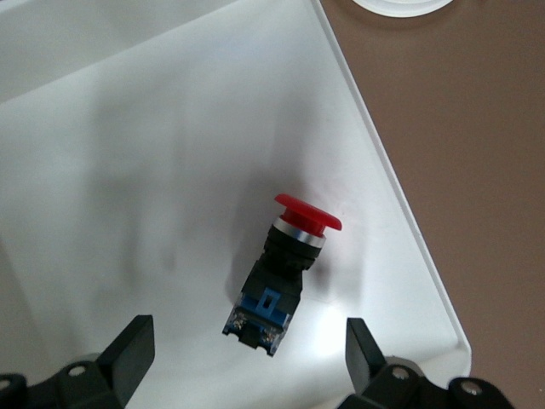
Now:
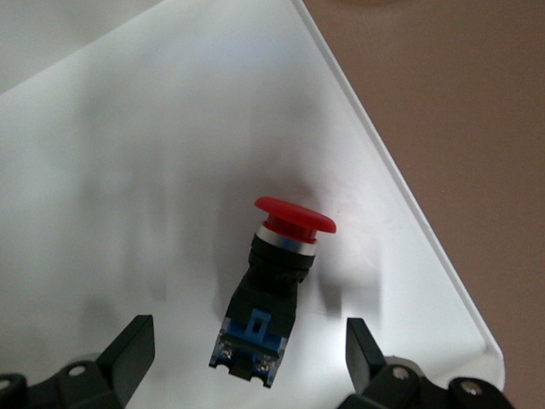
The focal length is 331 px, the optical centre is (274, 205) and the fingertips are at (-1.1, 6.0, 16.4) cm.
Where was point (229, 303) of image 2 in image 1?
[245, 281]
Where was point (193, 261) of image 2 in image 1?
[211, 244]
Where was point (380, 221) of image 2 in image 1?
[378, 225]
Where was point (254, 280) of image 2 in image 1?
[267, 264]
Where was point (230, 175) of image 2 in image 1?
[251, 172]
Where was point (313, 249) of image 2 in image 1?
[321, 242]
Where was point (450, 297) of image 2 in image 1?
[431, 297]
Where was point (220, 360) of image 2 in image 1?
[232, 330]
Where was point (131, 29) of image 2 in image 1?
[166, 39]
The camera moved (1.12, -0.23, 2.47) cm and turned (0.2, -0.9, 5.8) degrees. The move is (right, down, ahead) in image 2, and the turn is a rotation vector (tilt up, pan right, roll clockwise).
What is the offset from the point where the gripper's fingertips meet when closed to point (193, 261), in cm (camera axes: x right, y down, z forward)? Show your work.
Match in image 1: (211, 244)
Lens distortion: small
With the camera's turn undone = (211, 244) rotated by (-0.2, 0.9, -5.8) degrees = (221, 251)
Parallax in x = 221 - 193 = 28 px
Pixels from centre = 221 - 274 = -53 px
Depth = (focal length * move right - pixels from centre * move ahead) / parallax = (331 * 1.12 - (-53) * 2.47) / 28 = (370.72 - (-130.91)) / 28 = 501.63 / 28 = 17.9 cm
Right of the camera = (x - centre x) * depth / focal length = (193 - 274) * 17.9 / 331 = -4.4 cm
Down from the camera = (y - centre y) * depth / focal length = (261 - 205) * 17.9 / 331 = 3.0 cm
Offset = (right, down, depth) - fingertips = (-4.4, 3.0, 17.9) - (-1.1, 6.0, 16.4) = (-3.3, -3.0, 1.5) cm
If I closed now, would that point be between the fingertips? no
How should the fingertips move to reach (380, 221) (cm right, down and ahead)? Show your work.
Match in image 1: (378, 225)
Lens distortion: small
With the camera's turn undone = (378, 225) rotated by (-0.2, 0.9, -5.8) degrees = (385, 215)
Parallax in y = 215 - 221 = -6 px, too small to triangulate
Depth by eye: about 17.0 cm
Right of the camera = (x - centre x) * depth / focal length = (380 - 274) * 17.0 / 331 = 5.4 cm
Down from the camera = (y - centre y) * depth / focal length = (221 - 205) * 17.0 / 331 = 0.8 cm
Offset = (right, down, depth) - fingertips = (5.4, 0.8, 17.0) - (-1.1, 6.0, 16.4) = (6.5, -5.2, 0.6) cm
If I closed now, would that point be between the fingertips? no
